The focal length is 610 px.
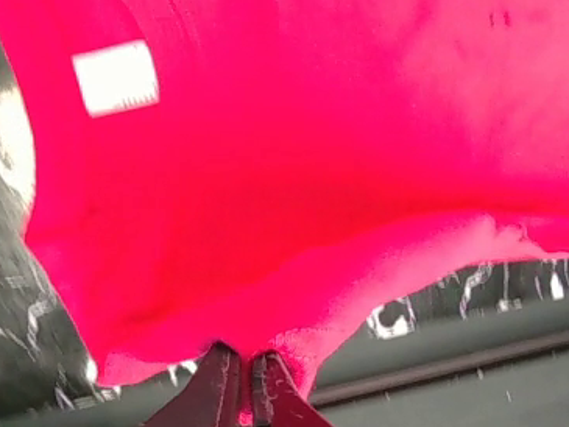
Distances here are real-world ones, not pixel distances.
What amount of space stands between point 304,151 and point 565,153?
5.85 inches

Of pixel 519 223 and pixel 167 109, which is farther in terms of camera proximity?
pixel 519 223

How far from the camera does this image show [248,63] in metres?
0.30

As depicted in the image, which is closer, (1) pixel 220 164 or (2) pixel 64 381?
(1) pixel 220 164

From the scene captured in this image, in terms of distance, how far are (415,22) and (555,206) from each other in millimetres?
133

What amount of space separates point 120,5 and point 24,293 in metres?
0.15

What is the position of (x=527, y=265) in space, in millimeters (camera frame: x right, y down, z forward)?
(146, 32, 369)

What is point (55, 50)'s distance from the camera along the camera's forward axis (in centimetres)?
28.5

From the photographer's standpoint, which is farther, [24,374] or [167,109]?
[24,374]

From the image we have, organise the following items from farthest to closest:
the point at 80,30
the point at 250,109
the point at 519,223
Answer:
1. the point at 519,223
2. the point at 250,109
3. the point at 80,30

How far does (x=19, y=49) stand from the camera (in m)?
0.28

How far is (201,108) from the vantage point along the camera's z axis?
0.30m

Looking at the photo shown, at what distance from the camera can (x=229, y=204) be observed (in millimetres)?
316

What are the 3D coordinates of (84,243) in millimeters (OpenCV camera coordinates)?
(-101, 16, 304)

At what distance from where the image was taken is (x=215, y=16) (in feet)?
0.97

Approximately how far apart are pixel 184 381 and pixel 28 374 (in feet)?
0.29

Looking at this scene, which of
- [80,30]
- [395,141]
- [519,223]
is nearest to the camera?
[80,30]

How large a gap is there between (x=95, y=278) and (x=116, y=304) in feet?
0.06

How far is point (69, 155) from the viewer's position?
297 mm

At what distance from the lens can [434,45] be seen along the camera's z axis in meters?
0.32

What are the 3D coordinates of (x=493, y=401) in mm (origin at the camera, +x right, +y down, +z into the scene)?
(136, 122, 390)

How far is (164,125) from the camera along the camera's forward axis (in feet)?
0.99
